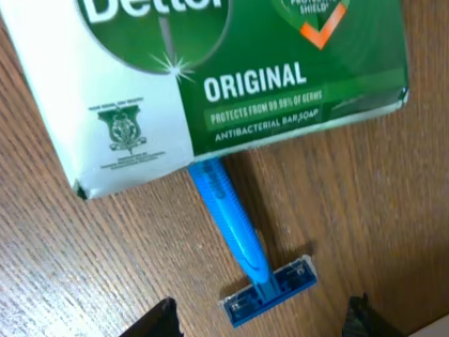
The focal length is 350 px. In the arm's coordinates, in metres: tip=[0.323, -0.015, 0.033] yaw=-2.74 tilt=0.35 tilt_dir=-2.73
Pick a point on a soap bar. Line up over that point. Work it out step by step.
Soap bar: pixel (176, 81)
Going straight down, the gripper lands at: (231, 252)
Offset right in the image ≈ -0.016 m
Offset up in the image ≈ 0.062 m
Image right, in the arm's axes = (cos(yaw), sin(yaw)) = (cos(-2.74), sin(-2.74)) = (-0.920, -0.391)
Image up, in the arm's axes = (-sin(yaw), cos(yaw)) = (0.391, -0.920)
Move = offset right × image right + offset up × image up = -0.016 × (-0.920, -0.391) + 0.062 × (0.391, -0.920) = (0.039, -0.051) m
Target = tip + move = (0.323, -0.015) + (0.039, -0.051) = (0.362, -0.066) m
Distance to move = √(0.039² + (-0.051)²) = 0.064 m
Lined up before the move (within 0.02 m)? 0.064 ≥ 0.02, so no
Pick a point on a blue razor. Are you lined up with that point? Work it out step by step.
Blue razor: pixel (277, 285)
Going straight down, the gripper lands at: (231, 252)
Offset right in the image ≈ 0.019 m
Offset up in the image ≈ -0.021 m
Image right, in the arm's axes = (cos(yaw), sin(yaw)) = (cos(-2.74), sin(-2.74)) = (-0.920, -0.391)
Image up, in the arm's axes = (-sin(yaw), cos(yaw)) = (0.391, -0.920)
Move = offset right × image right + offset up × image up = 0.019 × (-0.920, -0.391) + (-0.021) × (0.391, -0.920) = (-0.026, 0.012) m
Target = tip + move = (0.323, -0.015) + (-0.026, 0.012) = (0.297, -0.003) m
Distance to move = √((-0.026)² + 0.012²) = 0.029 m
Lined up (within 0.02 m)? 0.029 ≥ 0.02, so no
